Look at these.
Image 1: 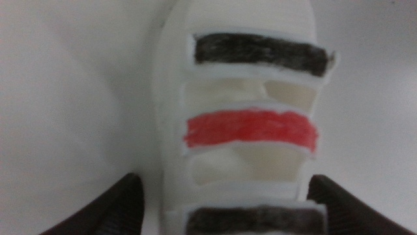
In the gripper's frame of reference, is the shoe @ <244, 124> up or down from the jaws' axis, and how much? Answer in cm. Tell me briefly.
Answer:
4.4 cm up relative to the gripper axis.
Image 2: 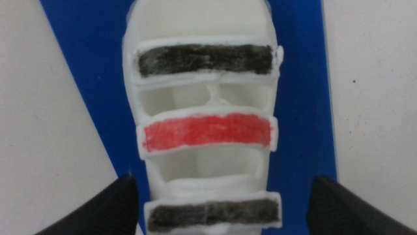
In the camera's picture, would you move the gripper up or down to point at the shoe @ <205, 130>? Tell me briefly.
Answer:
Up, in the image.
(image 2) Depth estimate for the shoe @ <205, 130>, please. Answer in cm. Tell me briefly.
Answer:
Roughly 8.9 cm.
